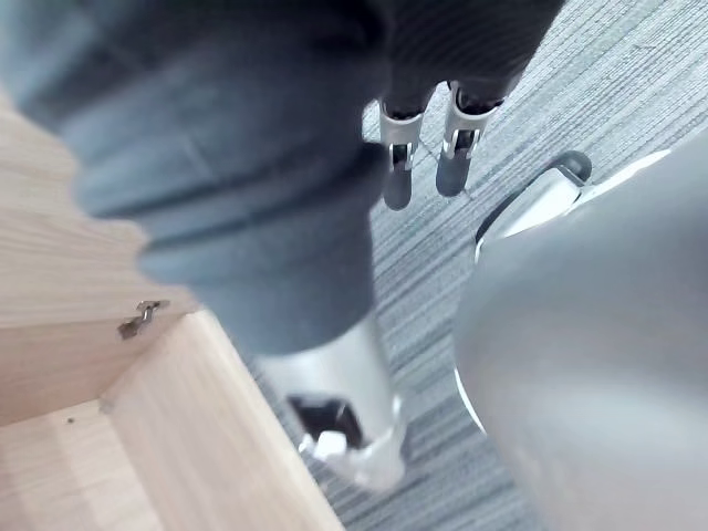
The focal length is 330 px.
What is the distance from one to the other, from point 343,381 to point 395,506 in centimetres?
63.0

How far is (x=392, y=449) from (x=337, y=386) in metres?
0.060

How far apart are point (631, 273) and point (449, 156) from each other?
0.114 m

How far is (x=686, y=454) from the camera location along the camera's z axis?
0.103m

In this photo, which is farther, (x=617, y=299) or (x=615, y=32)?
(x=615, y=32)

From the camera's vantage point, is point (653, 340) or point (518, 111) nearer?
point (653, 340)

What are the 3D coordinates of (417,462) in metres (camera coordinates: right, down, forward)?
(0.133, 0.336, 0.606)

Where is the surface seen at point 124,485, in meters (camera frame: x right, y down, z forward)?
(-0.480, 0.454, 0.728)

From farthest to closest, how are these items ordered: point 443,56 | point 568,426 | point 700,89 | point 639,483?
point 700,89
point 568,426
point 639,483
point 443,56

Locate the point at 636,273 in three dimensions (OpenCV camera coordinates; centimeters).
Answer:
(10.9, -0.1, 12.5)

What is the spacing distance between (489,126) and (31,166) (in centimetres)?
61.7

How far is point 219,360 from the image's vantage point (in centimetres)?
69.5

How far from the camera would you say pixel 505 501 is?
1.821 ft

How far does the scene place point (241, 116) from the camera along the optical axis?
0.048m

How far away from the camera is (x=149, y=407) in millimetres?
737

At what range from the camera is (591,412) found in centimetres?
12.8

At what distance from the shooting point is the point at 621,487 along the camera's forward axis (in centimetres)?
11.8

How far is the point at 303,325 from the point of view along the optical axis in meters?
0.078

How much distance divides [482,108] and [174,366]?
755 millimetres

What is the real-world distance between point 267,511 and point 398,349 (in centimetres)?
40.2

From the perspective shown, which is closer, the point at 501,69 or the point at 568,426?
the point at 501,69

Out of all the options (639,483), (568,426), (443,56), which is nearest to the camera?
(443,56)

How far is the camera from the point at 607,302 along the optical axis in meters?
0.130
